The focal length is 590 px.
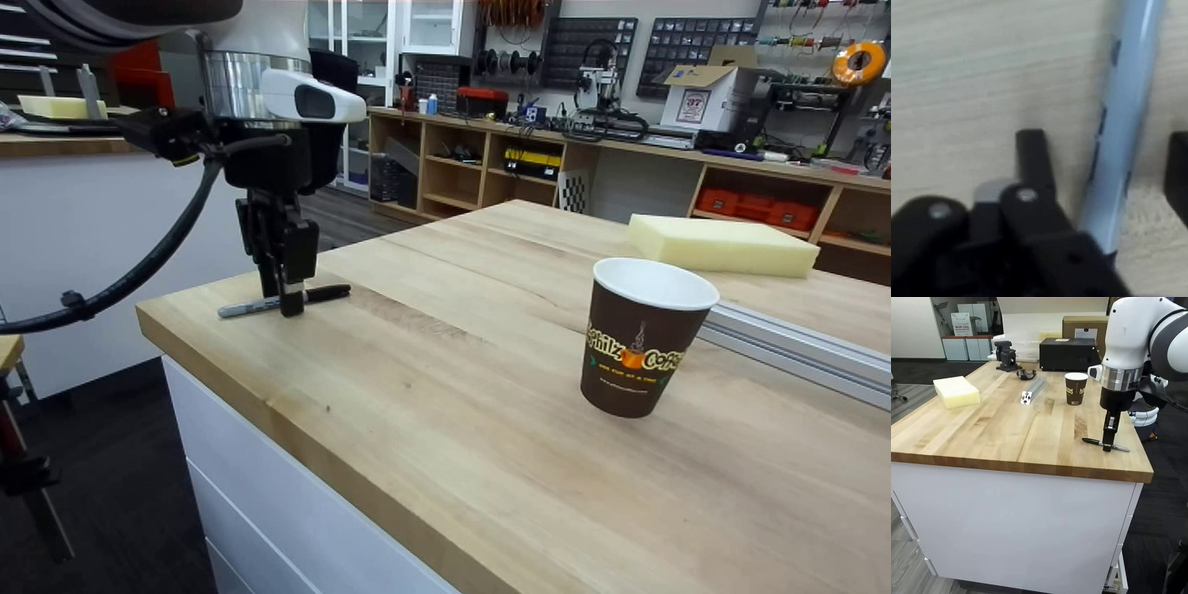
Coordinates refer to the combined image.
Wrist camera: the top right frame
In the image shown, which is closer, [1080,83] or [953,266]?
[953,266]

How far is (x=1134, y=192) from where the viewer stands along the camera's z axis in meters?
0.18

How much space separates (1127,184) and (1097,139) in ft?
0.05

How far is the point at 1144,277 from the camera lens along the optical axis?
0.19 meters

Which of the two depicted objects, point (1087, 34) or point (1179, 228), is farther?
point (1179, 228)

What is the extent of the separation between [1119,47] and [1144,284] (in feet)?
0.26

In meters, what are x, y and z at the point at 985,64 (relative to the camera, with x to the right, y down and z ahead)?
(-0.015, -0.023, 0.162)

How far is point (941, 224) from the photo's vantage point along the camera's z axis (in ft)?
0.37

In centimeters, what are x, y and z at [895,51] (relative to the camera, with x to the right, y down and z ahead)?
(-4.0, -2.7, 16.0)

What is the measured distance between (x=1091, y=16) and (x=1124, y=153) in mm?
39

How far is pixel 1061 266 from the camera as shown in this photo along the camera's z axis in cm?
9.7

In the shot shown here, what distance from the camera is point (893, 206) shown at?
0.593 ft

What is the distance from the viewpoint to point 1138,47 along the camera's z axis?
6.00 inches

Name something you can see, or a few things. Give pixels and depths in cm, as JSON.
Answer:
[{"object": "marker", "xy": [1129, 83], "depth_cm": 15.6}]

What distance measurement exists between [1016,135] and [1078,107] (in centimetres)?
1.9

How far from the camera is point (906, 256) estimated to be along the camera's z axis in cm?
10.4

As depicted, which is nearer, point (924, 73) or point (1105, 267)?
point (1105, 267)

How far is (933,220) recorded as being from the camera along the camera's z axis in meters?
0.11
